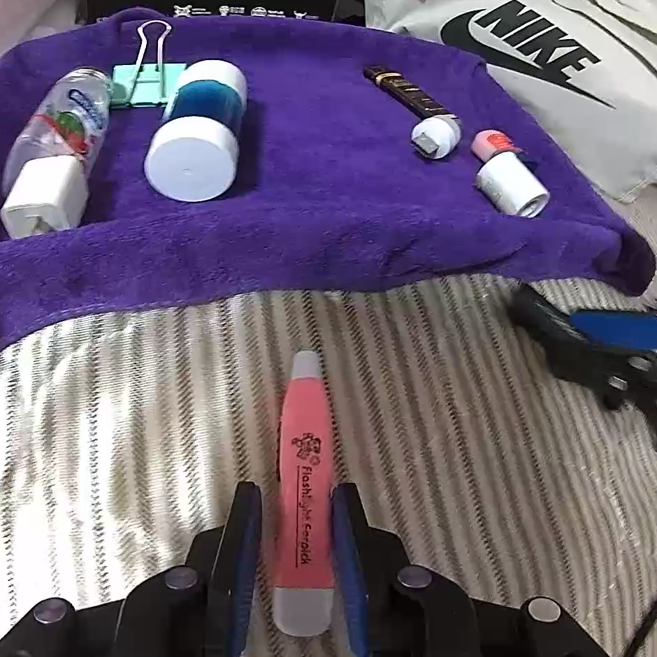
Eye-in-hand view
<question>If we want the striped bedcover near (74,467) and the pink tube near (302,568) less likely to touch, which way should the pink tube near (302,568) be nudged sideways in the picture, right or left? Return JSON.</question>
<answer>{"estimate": "right"}</answer>
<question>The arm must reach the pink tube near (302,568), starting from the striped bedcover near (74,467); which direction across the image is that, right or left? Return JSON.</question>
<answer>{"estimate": "right"}</answer>
